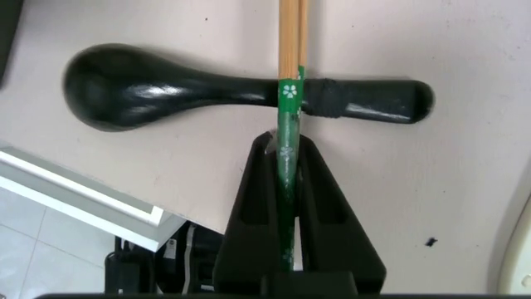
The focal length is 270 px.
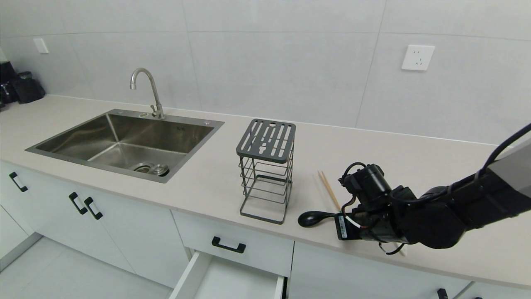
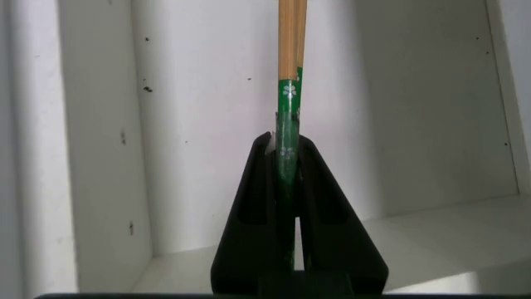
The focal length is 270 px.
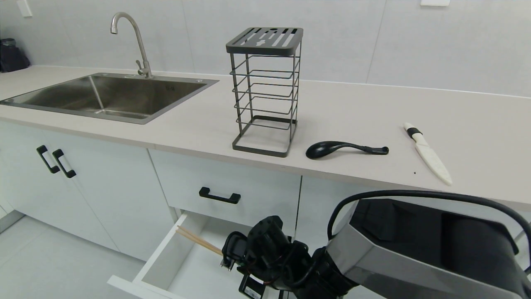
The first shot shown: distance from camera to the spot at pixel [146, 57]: 11.1 centimetres
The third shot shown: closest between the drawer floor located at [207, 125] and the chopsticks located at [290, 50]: the chopsticks
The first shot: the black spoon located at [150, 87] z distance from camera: 11.0 centimetres
